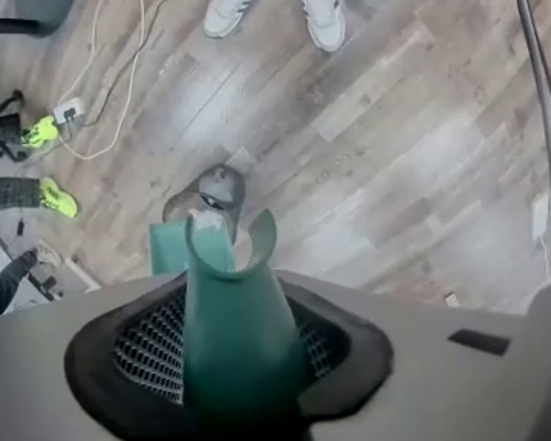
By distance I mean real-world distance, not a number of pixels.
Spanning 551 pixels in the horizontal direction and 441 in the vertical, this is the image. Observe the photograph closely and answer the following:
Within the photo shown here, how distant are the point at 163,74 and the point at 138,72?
0.372 feet

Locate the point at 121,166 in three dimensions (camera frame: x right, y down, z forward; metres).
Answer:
(-0.690, -0.220, 0.873)

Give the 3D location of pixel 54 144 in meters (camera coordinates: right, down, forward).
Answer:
(-1.174, -0.343, 0.837)

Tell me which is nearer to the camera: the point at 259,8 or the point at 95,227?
the point at 259,8

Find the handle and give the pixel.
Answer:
(238,319)

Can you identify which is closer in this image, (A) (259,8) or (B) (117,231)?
(A) (259,8)

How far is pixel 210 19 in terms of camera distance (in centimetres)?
51.6

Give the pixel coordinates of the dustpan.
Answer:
(176, 244)

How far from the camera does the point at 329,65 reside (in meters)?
0.623

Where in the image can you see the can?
(222, 189)

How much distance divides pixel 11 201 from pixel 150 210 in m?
0.814

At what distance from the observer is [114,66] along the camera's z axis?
625mm

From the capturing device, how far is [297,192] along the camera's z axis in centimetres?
88.1

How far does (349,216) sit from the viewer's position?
0.927 metres

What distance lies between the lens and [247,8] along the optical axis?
528mm

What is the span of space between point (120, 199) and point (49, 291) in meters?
2.047

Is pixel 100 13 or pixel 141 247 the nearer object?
pixel 100 13

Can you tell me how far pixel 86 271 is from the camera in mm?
1403

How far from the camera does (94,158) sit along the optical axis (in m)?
0.862

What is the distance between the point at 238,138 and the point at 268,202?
28.1 cm
